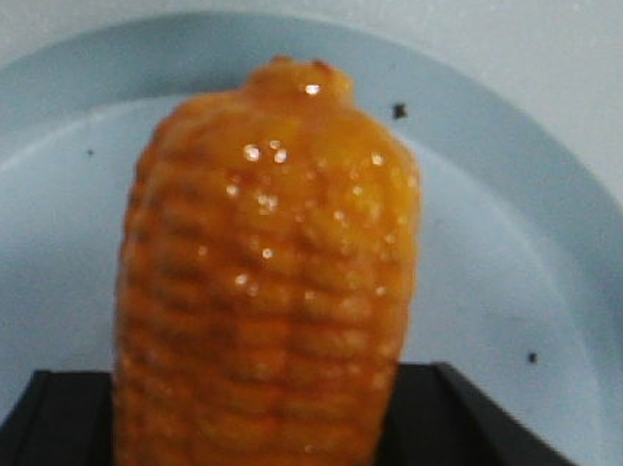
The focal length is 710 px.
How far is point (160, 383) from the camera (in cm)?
9.3
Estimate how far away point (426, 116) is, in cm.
14.8
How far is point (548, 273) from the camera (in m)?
0.151
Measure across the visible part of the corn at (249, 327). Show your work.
True span ≈ 3.9 cm
Opposite edges: (117, 320), (404, 336)
Span in the image = √((404 − 117)² + (336 − 320)²) = 287 px
